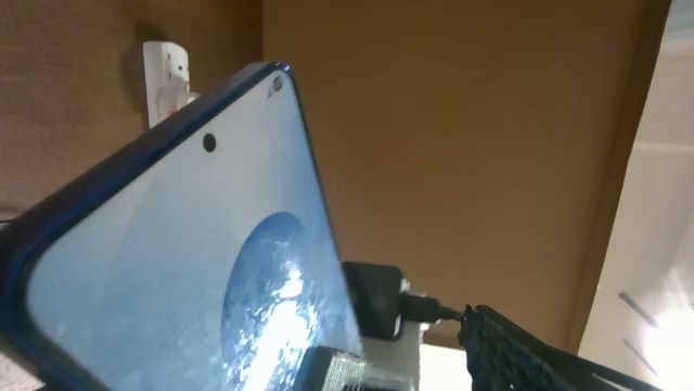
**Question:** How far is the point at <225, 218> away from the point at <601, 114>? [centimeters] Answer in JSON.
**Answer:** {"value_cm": 87.8}

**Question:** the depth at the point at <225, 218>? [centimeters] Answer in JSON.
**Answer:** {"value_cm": 7.0}

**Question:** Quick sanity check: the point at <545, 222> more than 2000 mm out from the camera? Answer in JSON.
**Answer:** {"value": false}

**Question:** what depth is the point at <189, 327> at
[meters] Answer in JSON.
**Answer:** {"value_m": 0.062}

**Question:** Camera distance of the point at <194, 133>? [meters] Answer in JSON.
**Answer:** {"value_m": 0.062}

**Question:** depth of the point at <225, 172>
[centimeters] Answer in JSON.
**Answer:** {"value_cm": 6.9}

